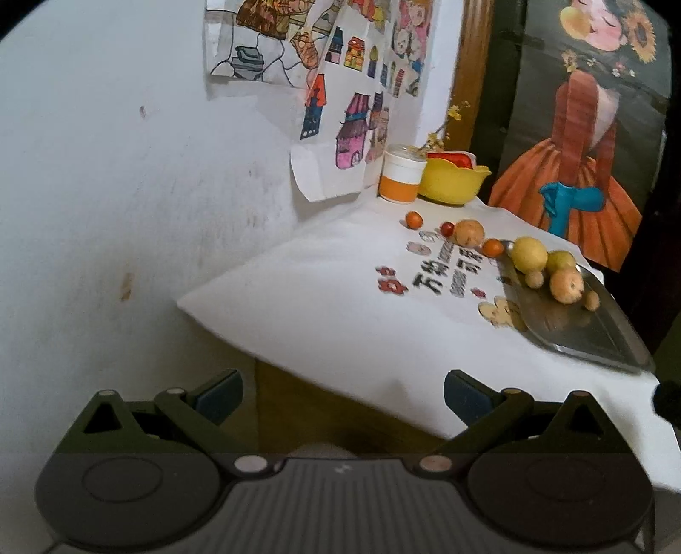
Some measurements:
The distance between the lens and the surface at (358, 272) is 322 mm.
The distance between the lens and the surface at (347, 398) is 187 mm.
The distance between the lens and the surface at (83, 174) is 125 mm.
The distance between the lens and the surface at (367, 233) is 419 mm.
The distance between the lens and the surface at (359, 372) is 206 mm.
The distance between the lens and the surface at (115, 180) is 148 mm.
